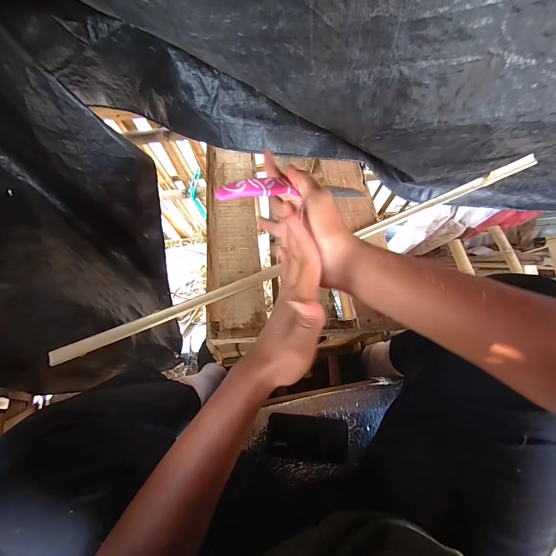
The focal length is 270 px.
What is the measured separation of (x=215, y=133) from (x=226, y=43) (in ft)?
0.67

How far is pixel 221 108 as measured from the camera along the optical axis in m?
0.52

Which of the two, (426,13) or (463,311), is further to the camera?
(426,13)

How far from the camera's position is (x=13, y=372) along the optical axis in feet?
1.78

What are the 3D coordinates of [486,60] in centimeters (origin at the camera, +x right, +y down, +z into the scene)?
(31.2, -32.6, 39.7)

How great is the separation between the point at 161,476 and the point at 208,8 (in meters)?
0.53

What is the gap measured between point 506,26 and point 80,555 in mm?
827

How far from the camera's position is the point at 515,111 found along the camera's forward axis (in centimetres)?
46.4

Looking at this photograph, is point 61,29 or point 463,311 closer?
point 463,311

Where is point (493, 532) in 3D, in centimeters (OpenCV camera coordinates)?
(22.7, 26.8, 27.9)

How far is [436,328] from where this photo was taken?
0.24m

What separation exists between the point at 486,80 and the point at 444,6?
0.15 meters

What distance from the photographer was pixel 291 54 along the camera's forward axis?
0.38 metres

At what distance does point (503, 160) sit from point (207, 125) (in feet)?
2.21

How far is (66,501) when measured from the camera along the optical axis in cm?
27.9

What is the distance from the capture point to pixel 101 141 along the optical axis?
0.64 meters

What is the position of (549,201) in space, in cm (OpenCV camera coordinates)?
(78.0, -22.0, 76.1)

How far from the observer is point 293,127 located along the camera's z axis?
1.795 feet

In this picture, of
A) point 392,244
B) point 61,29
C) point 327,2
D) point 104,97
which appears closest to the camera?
point 327,2

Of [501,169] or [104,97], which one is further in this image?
[104,97]

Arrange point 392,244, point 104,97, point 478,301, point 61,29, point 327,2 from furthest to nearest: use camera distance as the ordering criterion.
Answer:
point 392,244, point 104,97, point 61,29, point 327,2, point 478,301

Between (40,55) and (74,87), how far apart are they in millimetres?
98

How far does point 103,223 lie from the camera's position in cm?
75.7
